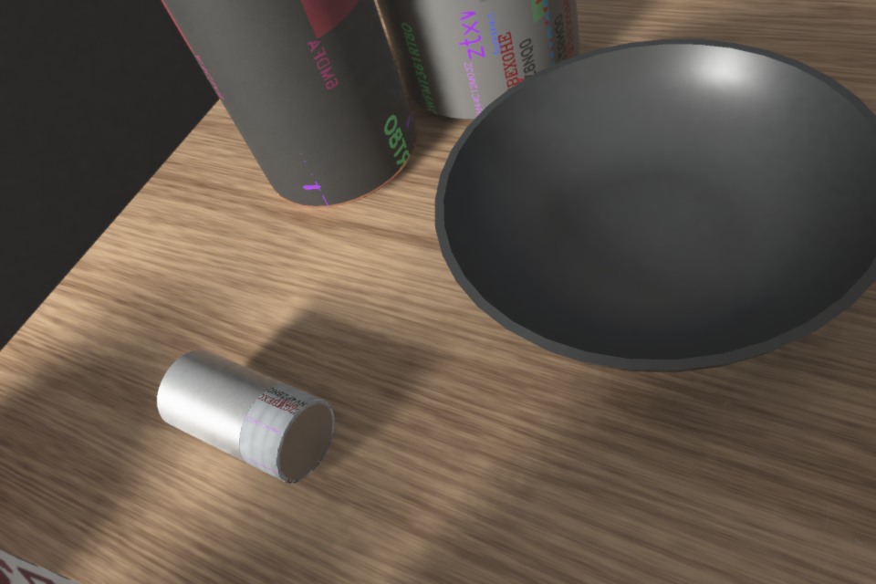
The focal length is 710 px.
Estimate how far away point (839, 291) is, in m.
0.18
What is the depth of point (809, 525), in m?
0.18
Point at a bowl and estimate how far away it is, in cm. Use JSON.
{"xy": [664, 204], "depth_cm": 24.2}
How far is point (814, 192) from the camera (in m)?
0.22
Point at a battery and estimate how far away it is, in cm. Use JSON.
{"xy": [246, 414], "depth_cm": 20.5}
